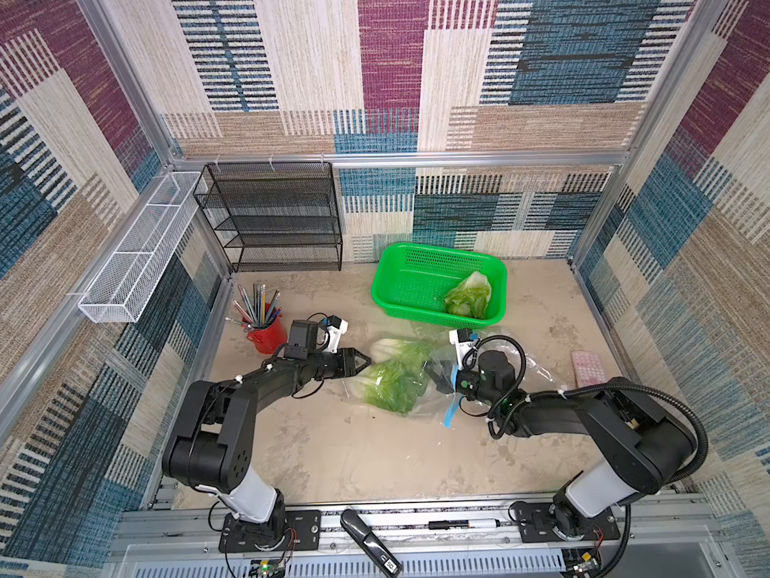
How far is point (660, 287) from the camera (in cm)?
88.7
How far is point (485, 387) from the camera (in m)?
0.735
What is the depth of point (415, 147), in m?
0.952
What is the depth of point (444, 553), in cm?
73.8
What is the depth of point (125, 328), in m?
0.790
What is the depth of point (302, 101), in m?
0.845
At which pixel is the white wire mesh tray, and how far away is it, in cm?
(124, 287), 72.1 cm
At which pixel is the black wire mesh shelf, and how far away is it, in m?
(266, 216), 1.108 m
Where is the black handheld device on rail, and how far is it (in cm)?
(350, 518), 70.7 cm
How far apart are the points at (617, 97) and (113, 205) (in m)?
1.150
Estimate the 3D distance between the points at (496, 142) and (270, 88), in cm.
56.6
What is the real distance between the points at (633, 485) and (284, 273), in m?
1.041
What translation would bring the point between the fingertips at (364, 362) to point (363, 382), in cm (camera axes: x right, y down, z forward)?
0.0, 3.8, -5.4
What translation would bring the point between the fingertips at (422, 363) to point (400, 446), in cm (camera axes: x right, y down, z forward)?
-5.4, 18.5, -3.4
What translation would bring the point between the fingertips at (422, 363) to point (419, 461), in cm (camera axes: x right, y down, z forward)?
-1.0, 21.5, -4.4
